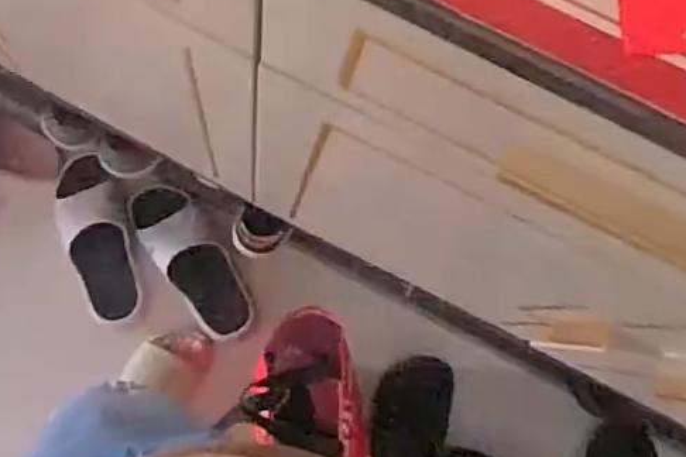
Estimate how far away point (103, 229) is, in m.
1.243
